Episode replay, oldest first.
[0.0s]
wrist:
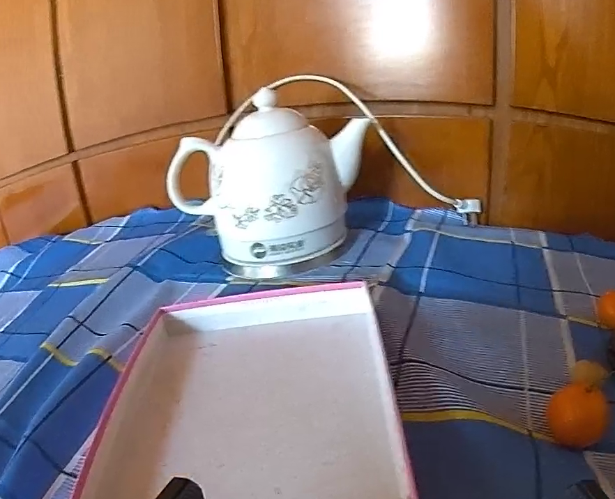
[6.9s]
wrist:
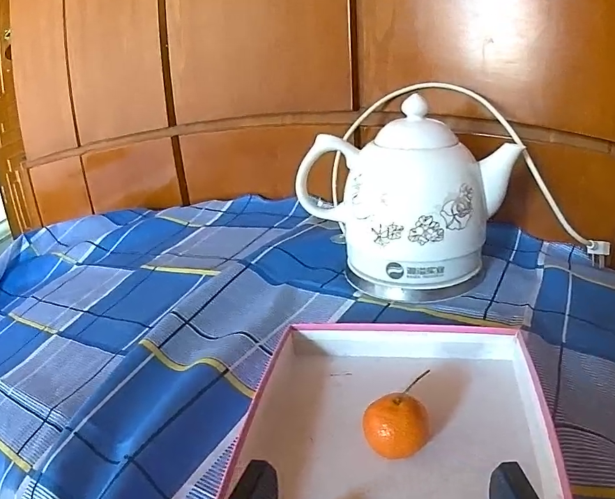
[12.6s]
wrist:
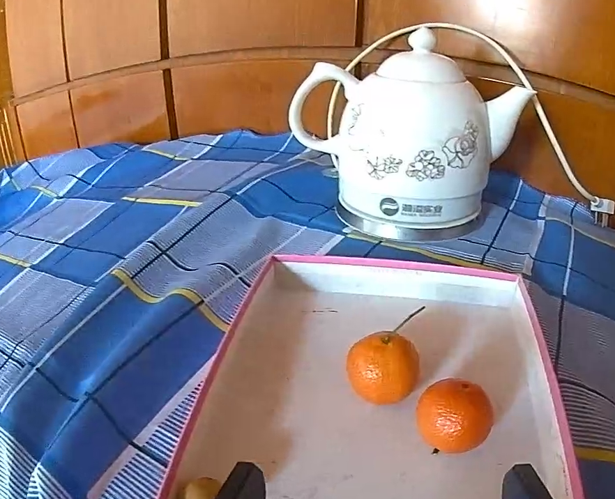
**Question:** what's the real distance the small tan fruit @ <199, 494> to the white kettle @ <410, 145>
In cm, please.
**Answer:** 30.5

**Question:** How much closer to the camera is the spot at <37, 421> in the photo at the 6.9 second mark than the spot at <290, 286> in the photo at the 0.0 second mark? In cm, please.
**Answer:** 12.0

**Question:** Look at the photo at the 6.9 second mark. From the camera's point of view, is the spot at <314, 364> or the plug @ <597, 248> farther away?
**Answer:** plug @ <597, 248>

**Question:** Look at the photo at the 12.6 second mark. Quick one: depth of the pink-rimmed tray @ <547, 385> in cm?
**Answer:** 19.7

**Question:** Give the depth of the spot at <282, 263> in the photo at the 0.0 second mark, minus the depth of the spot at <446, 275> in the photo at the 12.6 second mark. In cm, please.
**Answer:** 15.8

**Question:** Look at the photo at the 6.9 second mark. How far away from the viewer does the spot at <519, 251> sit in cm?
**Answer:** 50.5

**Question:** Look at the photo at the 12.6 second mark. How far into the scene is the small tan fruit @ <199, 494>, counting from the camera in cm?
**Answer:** 16.3

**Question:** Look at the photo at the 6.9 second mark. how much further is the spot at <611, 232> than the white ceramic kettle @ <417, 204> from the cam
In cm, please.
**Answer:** 8.0

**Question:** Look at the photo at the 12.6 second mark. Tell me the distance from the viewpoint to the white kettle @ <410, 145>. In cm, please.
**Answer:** 35.4

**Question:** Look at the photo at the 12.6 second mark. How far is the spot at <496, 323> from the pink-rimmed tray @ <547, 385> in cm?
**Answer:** 8.5

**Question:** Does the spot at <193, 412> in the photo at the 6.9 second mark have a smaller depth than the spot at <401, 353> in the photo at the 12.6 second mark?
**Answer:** no

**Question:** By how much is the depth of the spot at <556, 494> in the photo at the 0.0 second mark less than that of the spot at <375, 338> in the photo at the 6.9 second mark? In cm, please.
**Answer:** 16.1

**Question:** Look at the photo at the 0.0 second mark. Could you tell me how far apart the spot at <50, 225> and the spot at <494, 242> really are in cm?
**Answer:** 91.3

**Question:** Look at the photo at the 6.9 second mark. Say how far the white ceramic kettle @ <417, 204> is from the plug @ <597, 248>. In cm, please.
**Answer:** 26.8

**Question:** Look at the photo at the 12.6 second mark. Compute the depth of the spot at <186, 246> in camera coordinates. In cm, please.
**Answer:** 39.2

